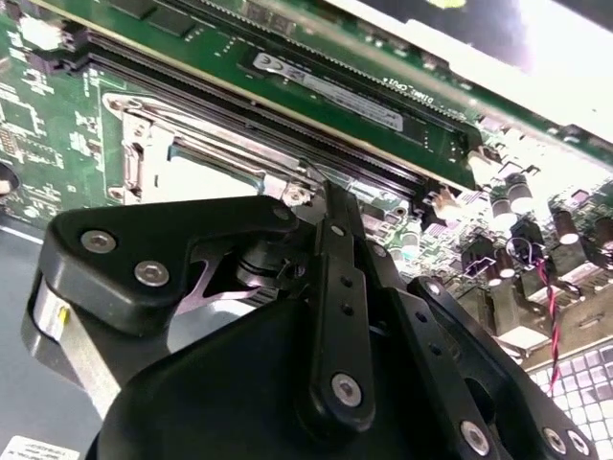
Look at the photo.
Prompt: Work out which of the point at (54,295) and the point at (459,112) is closer to the camera.
Response: It looks like the point at (54,295) is nearer.

Prompt: Work out which of the point at (594,294) and the point at (45,262) is closer to the camera.
Response: It looks like the point at (45,262) is nearer.

Prompt: Work out which of the point at (326,269) and the point at (541,234) is closer to the camera.
Response: It looks like the point at (326,269) is nearer.

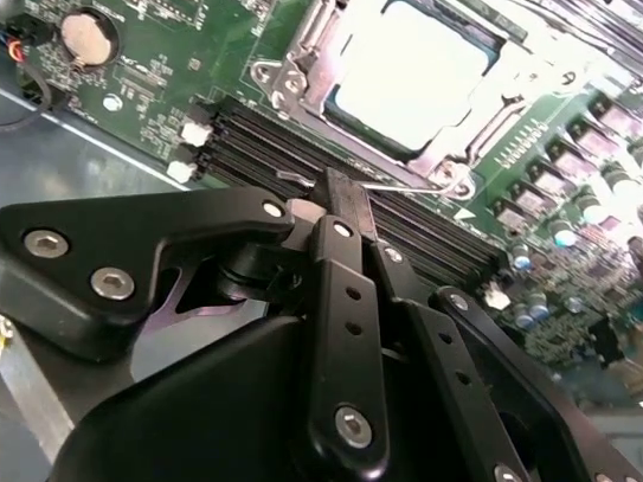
Prompt: Work out which of the point at (332,217) and the point at (564,156) is closer to the camera.
Response: It looks like the point at (332,217) is nearer.

Prompt: Work out which of the point at (464,37) and the point at (295,152) is closer to the camera.
Response: It looks like the point at (464,37) is nearer.

Prompt: Work out which of the point at (537,322) and the point at (638,422) is closer to the camera.
Response: It looks like the point at (638,422) is nearer.

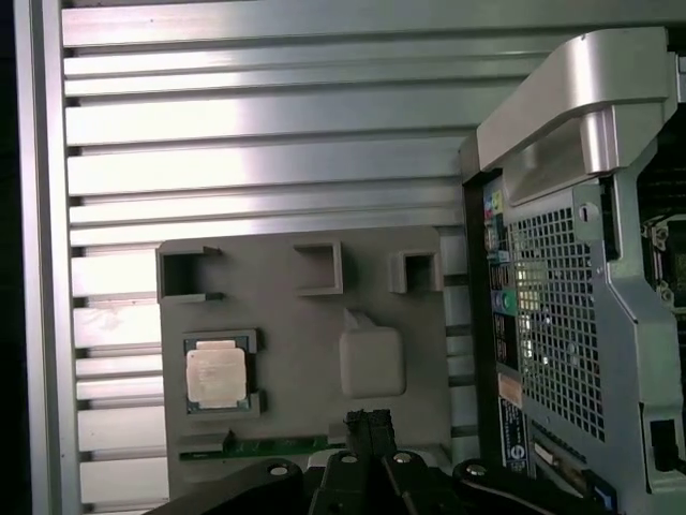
Prompt: Work out which of the point at (578,33) and the point at (653,85) is closer to the camera.
Response: It looks like the point at (653,85) is nearer.

Prompt: Work out which of the point at (646,326) and the point at (116,270) is closer to the camera.
Response: It looks like the point at (646,326) is nearer.

